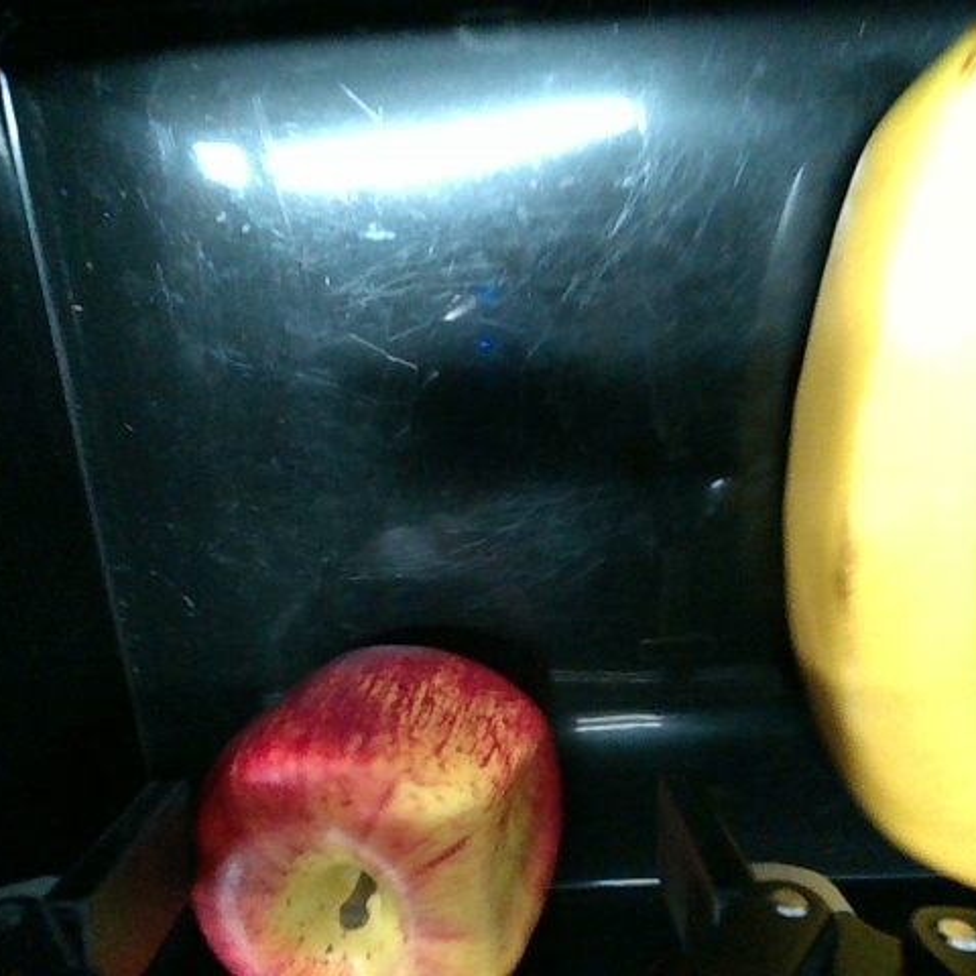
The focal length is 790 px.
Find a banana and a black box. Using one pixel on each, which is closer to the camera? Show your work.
Banana: pixel (932, 468), depth ≈ 15.2 cm
Black box: pixel (434, 407), depth ≈ 17.8 cm
Depths: 15.2 < 17.8
Answer: banana
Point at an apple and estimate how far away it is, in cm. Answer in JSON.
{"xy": [377, 814], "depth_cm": 13.8}
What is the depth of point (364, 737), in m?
0.146
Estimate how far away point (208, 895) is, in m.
0.146
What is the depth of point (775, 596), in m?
0.189
